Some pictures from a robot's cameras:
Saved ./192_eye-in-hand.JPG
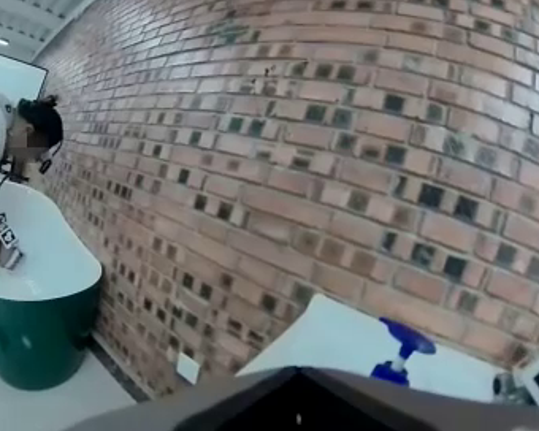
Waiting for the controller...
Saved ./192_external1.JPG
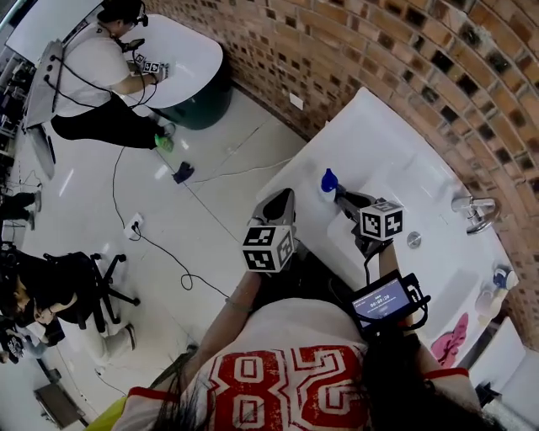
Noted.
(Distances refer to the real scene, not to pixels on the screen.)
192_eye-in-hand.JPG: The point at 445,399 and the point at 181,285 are 29.4 inches apart.
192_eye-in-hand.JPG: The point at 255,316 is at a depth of 22.8 inches.
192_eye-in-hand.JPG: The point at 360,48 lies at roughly 20.4 inches from the camera.
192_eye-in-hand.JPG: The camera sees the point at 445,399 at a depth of 2.1 inches.
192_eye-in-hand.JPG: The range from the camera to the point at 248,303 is 23.3 inches.
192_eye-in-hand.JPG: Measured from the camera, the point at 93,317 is 33.6 inches away.
